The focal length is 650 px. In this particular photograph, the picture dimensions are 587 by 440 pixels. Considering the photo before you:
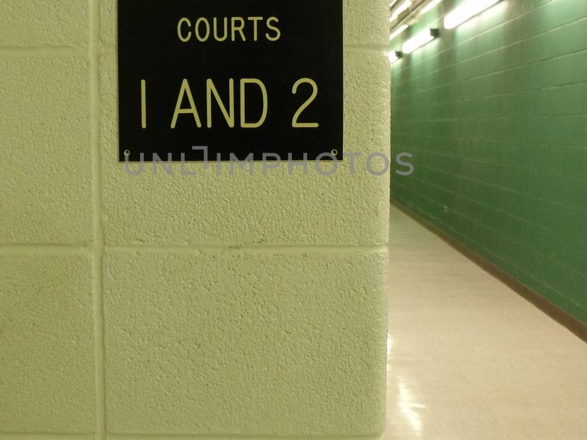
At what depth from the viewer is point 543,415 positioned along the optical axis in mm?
3008

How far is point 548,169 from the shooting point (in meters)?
4.50

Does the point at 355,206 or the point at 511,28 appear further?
the point at 511,28

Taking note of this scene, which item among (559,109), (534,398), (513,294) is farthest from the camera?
(513,294)

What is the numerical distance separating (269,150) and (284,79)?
128 mm

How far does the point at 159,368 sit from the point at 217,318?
0.45 ft

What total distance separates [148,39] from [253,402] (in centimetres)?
67

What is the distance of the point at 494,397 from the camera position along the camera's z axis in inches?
126

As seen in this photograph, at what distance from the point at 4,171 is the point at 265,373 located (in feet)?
1.93

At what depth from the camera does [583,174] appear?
4.00 metres

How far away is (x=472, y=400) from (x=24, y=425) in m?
2.43

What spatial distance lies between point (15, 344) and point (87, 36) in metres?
0.57

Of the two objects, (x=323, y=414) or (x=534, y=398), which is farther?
(x=534, y=398)

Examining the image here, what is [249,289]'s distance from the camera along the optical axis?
1154 mm

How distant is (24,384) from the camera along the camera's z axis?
1181mm

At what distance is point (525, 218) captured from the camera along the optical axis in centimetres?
493

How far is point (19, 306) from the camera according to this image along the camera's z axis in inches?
45.5

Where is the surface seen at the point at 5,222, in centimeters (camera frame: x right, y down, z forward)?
(-51, 0, 114)

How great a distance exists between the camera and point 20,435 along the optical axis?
1.19 metres

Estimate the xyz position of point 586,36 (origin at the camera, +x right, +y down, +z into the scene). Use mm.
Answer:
(1737, -1095, 3825)

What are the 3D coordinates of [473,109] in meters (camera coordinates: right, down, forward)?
(1.70, -1.05, 6.13)

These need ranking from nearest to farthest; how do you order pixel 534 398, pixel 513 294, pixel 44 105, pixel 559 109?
pixel 44 105 → pixel 534 398 → pixel 559 109 → pixel 513 294

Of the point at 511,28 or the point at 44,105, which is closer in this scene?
the point at 44,105
